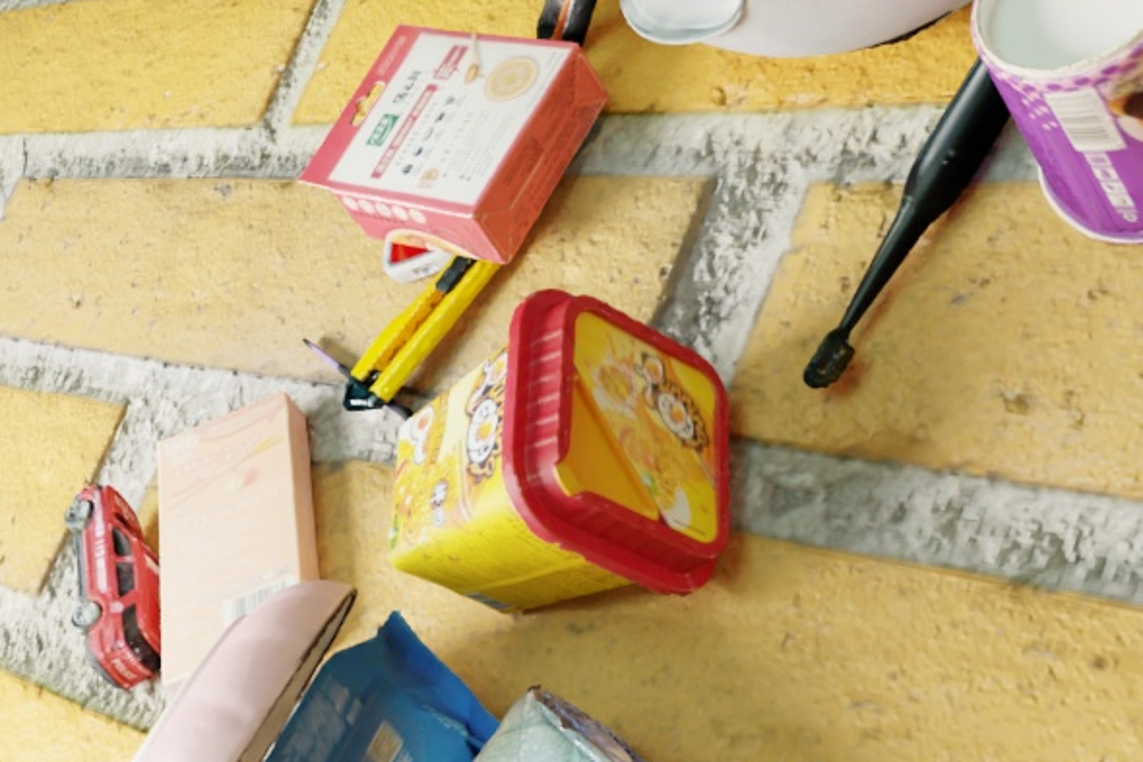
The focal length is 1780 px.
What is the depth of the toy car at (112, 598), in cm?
98.1
